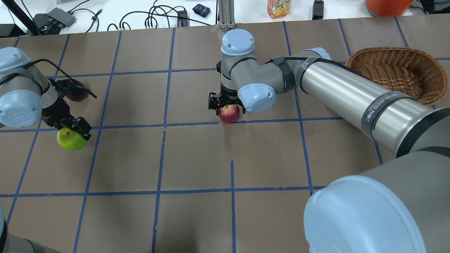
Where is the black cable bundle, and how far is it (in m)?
(181, 15), 1.186 m
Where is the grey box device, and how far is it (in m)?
(59, 15), 1.241 m
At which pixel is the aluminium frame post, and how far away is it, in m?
(226, 20), 1.028 m
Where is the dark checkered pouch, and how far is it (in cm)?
(203, 11), 120.9 cm
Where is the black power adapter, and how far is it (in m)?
(317, 13), 1.155 m
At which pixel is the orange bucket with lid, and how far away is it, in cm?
(379, 8), 110.9 cm
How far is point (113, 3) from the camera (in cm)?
129.5
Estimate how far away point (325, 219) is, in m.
0.229
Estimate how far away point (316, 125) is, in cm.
86.4
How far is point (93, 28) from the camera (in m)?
1.223
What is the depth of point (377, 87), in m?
0.379
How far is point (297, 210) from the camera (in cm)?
74.9
